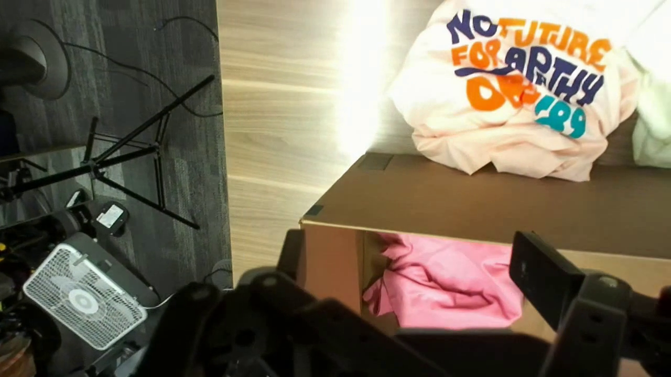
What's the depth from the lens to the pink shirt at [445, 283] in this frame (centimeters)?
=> Approx. 61.0 cm
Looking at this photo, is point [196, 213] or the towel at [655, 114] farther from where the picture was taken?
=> Point [196, 213]
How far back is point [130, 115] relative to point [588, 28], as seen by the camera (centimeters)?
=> Approx. 123.5 cm
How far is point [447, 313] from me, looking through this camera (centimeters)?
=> Approx. 58.0 cm
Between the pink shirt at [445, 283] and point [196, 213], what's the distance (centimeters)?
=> Approx. 138.1 cm
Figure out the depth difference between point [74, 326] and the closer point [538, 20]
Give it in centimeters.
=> Approx. 165.9 cm
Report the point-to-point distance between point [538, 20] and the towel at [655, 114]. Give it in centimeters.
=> Approx. 17.0 cm
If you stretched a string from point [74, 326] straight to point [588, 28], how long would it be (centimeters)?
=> Approx. 255.8 cm
